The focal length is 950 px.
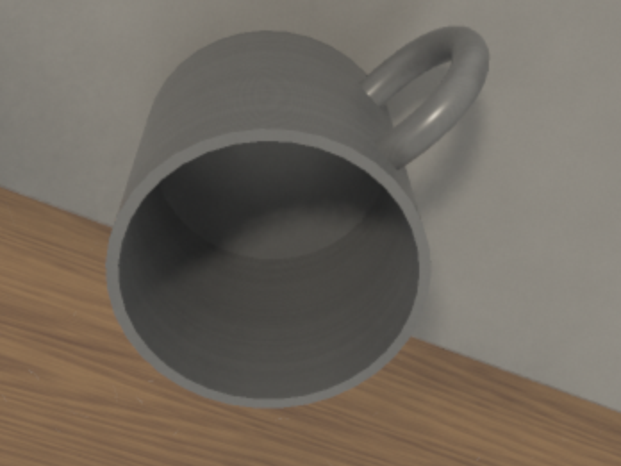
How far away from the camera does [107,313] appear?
3.532 feet

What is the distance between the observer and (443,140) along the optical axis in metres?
0.32

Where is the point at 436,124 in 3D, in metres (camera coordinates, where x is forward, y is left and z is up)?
(0.235, -0.031, 0.027)

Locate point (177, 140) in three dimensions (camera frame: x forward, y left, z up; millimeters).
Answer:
(234, 32, 22)

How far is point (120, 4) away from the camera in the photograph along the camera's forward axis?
0.29 m

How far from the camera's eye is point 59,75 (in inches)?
11.89

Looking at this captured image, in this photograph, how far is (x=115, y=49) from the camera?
29.8 cm

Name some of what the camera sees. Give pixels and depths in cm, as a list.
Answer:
- mug [282,222]: 32.3 cm

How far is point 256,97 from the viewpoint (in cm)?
24.3

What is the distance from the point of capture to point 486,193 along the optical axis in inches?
12.80

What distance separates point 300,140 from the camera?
22.5cm
